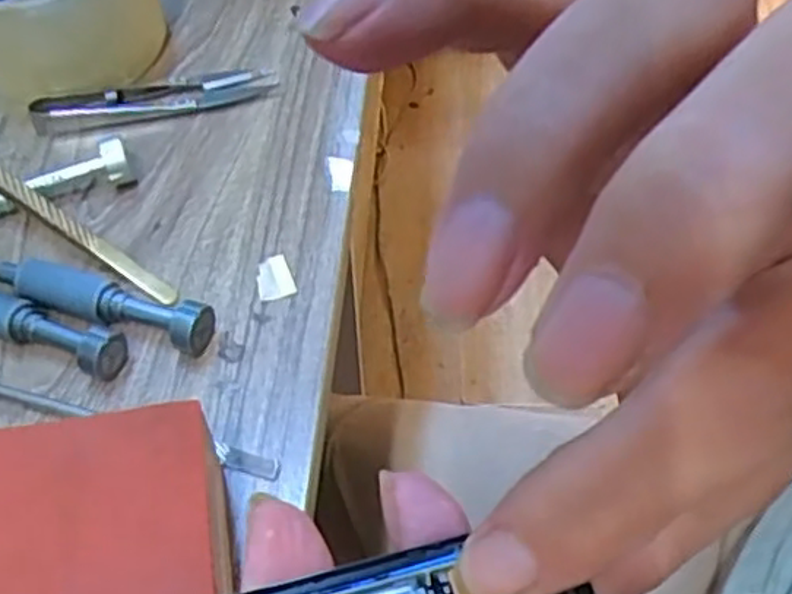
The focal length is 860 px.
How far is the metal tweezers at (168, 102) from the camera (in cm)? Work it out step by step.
Edge pixels: (32, 119), (277, 85)
True size across the view: about 10.8 cm
Size in the image = sqrt((277 - 32)^2 + (119 - 85)^2) = 247 px
Distance from the camera = focal length * true size / size in the image = 860 * 10.8 / 247 = 37.6 cm
